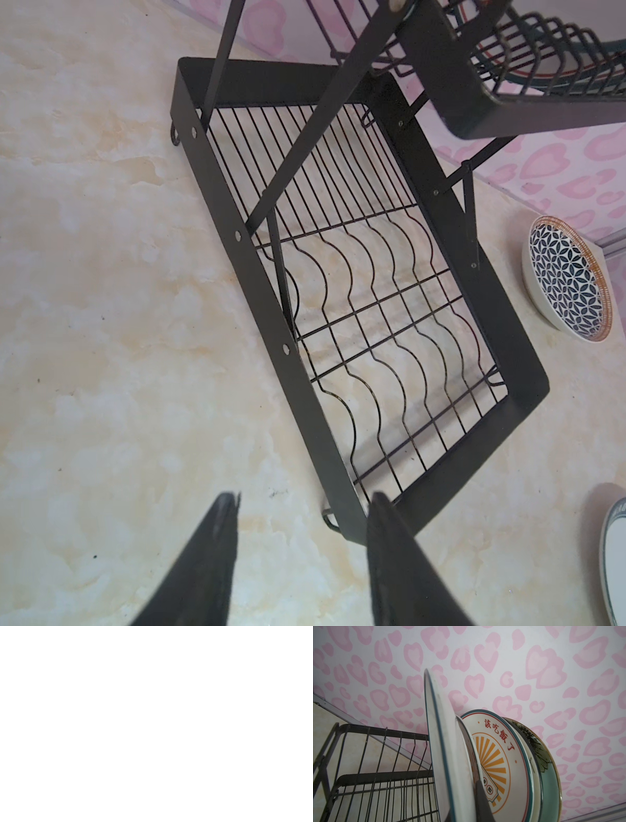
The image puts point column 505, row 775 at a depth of 163 millimetres.
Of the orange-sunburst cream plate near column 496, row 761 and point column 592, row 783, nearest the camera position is the orange-sunburst cream plate near column 496, row 761.
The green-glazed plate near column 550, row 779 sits 145 millimetres from the camera.
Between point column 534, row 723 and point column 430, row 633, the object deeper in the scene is point column 534, row 723.
